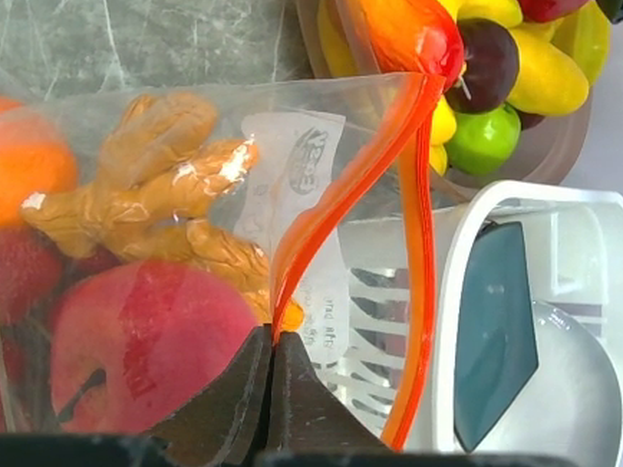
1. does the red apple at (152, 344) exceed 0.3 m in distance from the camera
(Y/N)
N
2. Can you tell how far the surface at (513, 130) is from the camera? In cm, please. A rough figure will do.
approximately 55 cm
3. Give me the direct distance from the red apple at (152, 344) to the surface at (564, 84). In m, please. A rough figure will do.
approximately 0.47 m
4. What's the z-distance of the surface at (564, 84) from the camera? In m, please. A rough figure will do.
approximately 0.52 m
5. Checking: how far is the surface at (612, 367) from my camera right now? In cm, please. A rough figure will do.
approximately 60 cm
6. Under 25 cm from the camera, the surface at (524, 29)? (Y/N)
N
